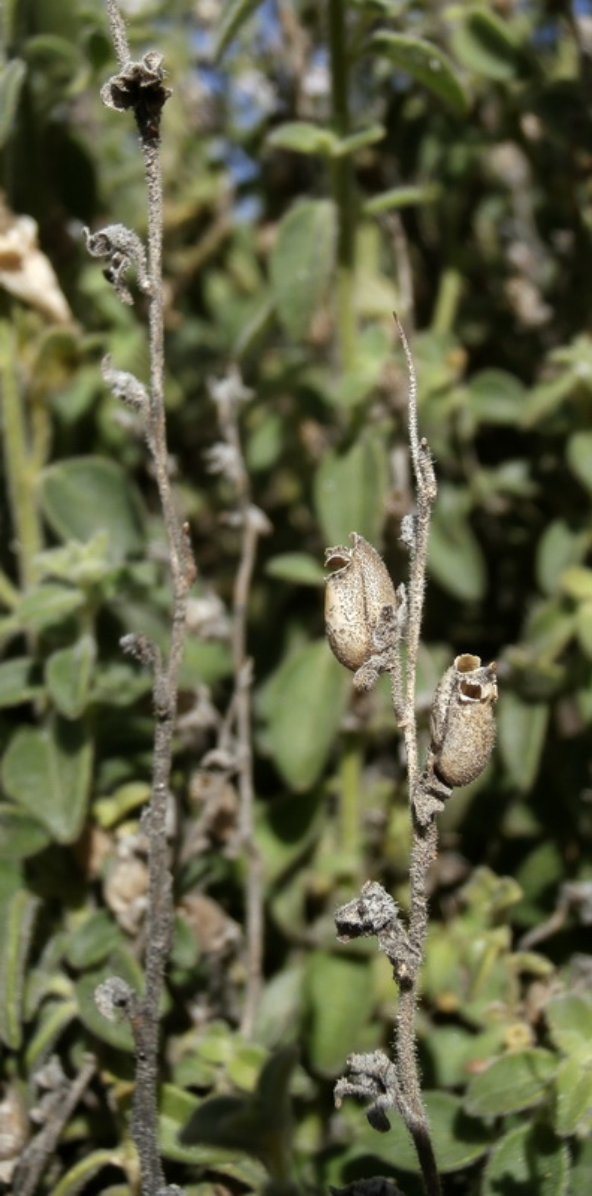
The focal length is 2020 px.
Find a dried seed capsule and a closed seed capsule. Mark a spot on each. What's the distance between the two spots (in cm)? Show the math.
Dried seed capsule: pixel (464, 721), depth ≈ 16.3 cm
Closed seed capsule: pixel (356, 600), depth ≈ 16.8 cm
Gap across the image ≈ 1.3 cm
Depth gap = 16.8 - 16.3 = 0.5 cm
Total distance = sqrt(gap across the image^2 + depth gap^2) = sqrt(1.3^2 + 0.5^2) = 1.4 cm
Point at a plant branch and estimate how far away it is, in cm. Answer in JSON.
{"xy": [241, 670], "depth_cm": 22.0}
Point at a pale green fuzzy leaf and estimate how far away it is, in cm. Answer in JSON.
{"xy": [305, 712], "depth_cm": 23.9}
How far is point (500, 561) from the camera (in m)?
0.29
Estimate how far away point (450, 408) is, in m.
0.27
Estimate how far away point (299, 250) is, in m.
0.24
